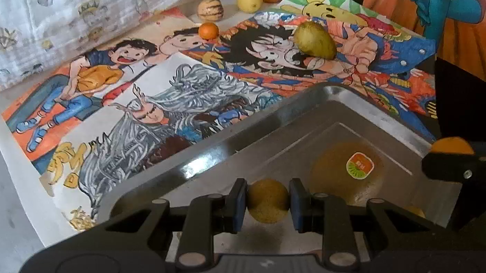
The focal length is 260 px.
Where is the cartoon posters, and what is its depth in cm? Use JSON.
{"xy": [134, 90], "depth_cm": 28.3}
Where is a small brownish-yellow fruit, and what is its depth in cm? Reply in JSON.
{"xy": [267, 201], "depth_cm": 13.5}
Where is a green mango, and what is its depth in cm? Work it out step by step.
Position in the image: (315, 40)
Opposite edges: (310, 56), (322, 25)
Size in the image = √((322 - 310)² + (56 - 25)²) = 33 px
Real size ≈ 5.2 cm
Depth = focal length × real size / size in the image = 260 × 5.2 / 33 = 41.0 cm
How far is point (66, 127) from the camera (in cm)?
22.5
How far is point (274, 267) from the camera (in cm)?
5.7
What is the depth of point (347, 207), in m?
0.099
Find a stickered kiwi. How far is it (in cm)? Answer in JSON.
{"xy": [347, 172], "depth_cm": 17.2}
